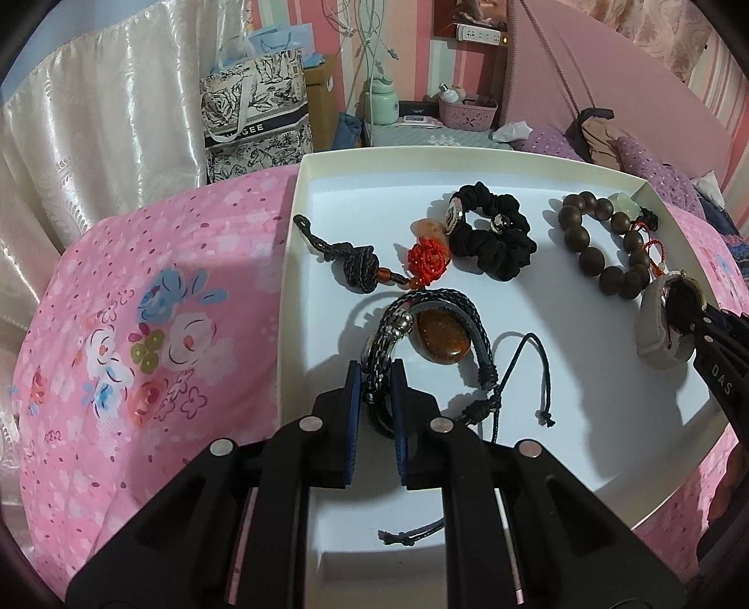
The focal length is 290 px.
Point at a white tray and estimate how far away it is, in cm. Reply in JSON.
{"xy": [585, 459], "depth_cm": 10.4}
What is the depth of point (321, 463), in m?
0.07
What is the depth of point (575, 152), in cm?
69.7
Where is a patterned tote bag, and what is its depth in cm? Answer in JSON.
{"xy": [255, 122], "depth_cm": 48.2}
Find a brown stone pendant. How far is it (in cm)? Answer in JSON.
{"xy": [443, 337], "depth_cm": 13.1}
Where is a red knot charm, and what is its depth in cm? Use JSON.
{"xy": [429, 260], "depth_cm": 15.0}
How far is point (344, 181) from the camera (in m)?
0.19
